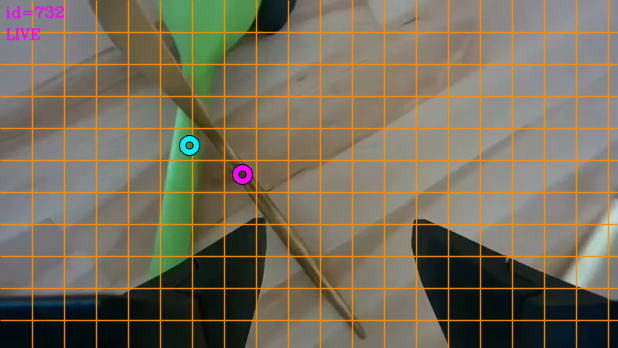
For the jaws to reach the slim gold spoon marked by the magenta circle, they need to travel 42 mm left, 8 mm up and 38 mm forward.
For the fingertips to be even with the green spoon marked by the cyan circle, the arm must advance 25 mm.
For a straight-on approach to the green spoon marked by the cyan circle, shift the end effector 60 mm left and 24 mm up.
